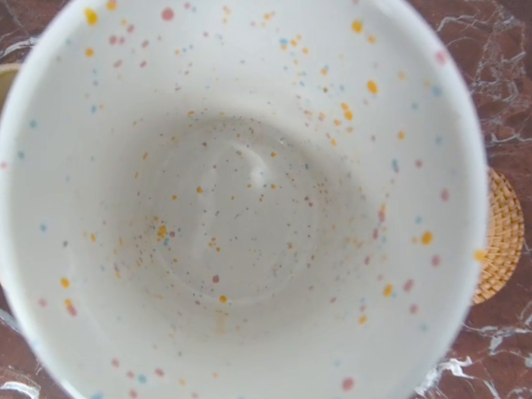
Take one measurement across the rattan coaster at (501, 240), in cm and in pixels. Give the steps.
Actual size ≈ 7.5 cm
Edge pixels: (492, 297), (510, 184)
Size in the image = √((510 - 492)² + (297 - 184)²) = 114 px
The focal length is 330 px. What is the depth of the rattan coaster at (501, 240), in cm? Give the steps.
Distance from the camera = focal length · actual size / size in the image = 330 · 7.5 / 114 = 21.7 cm
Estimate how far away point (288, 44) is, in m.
0.080
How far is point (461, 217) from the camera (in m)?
0.060
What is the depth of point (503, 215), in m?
0.229
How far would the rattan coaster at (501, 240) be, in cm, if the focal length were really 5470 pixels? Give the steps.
Distance from the camera = focal length · actual size / size in the image = 5470 · 7.5 / 114 = 359.9 cm
